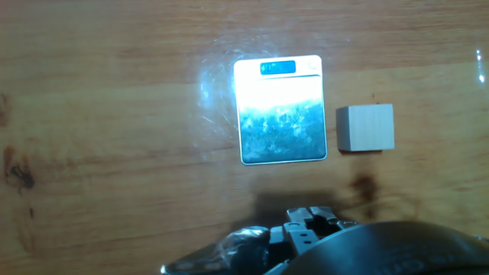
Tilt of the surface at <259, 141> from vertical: 88 degrees
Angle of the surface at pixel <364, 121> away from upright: 89 degrees
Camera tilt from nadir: 1 degree
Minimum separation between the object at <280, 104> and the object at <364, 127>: 1.3 cm
